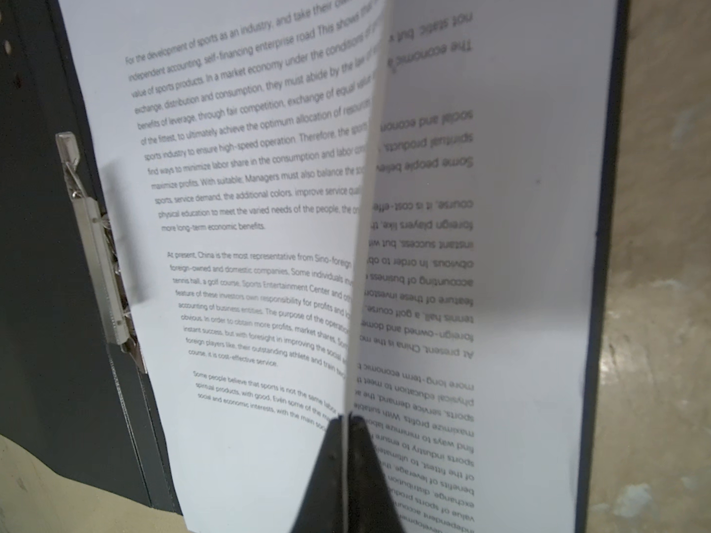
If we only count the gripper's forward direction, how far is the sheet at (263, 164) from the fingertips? 78 mm
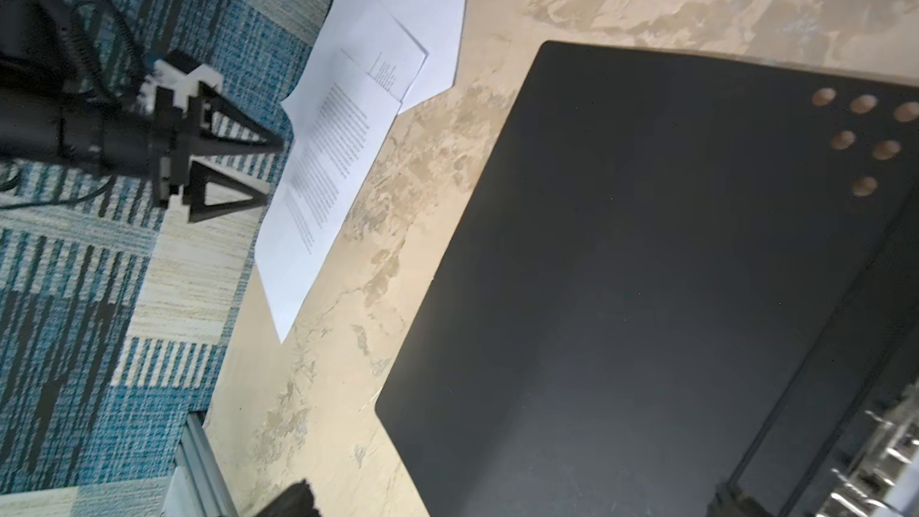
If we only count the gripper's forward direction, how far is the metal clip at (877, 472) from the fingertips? 38 mm
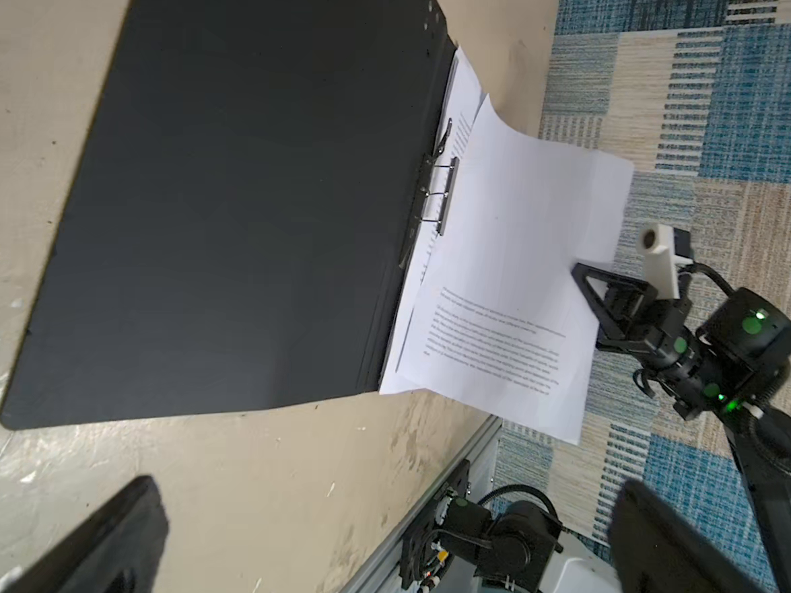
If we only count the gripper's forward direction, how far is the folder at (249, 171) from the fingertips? 166 mm
